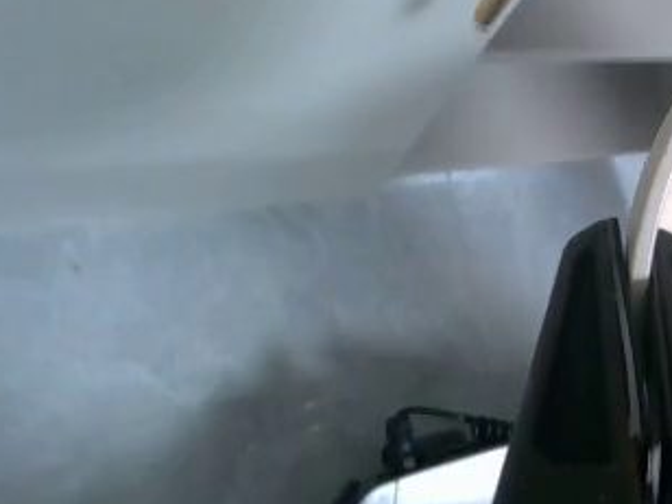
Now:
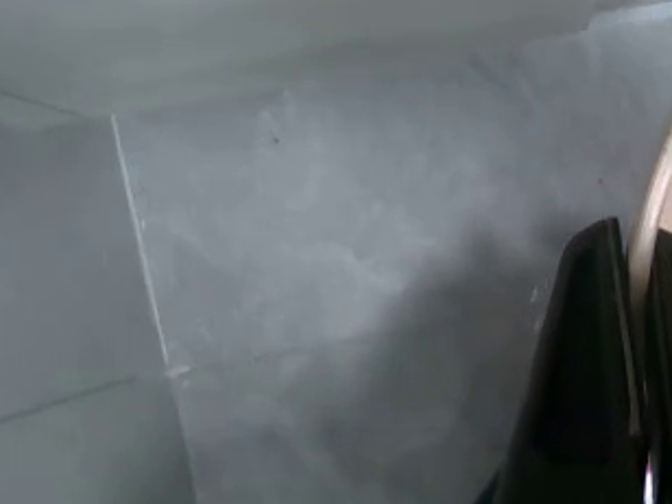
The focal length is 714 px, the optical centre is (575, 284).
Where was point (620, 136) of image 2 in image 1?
[394, 272]
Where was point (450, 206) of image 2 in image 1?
[246, 328]
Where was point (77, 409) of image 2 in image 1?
out of view
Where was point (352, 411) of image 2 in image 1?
out of view
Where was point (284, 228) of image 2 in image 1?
[77, 348]
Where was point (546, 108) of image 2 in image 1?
[333, 248]
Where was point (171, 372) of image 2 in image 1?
out of view
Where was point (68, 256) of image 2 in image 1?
out of view
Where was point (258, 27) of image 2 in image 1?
[127, 181]
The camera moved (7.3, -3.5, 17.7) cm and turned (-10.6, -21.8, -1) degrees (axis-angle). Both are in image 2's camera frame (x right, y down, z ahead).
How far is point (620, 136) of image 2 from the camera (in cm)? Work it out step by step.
Match in image 1: (394, 272)
Lens distortion: small
With the camera's turn undone = (394, 272) rotated by (10.6, 21.8, 1) degrees = (671, 137)
Disparity in x = 671 - 620 = 51 px
Pixels from centre = 671 - 575 = 96 px
Depth = (focal length · move right - pixels from centre · move ahead) / disparity = (714 · 7.3 - 96 · 17.7) / 51 = (5212.2 - 1699.2) / 51 = 3513 / 51 = 68.9 cm
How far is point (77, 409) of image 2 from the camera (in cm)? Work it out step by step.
Match in image 1: out of view, so can't triangulate
Depth by eye ≈ 53.4 cm
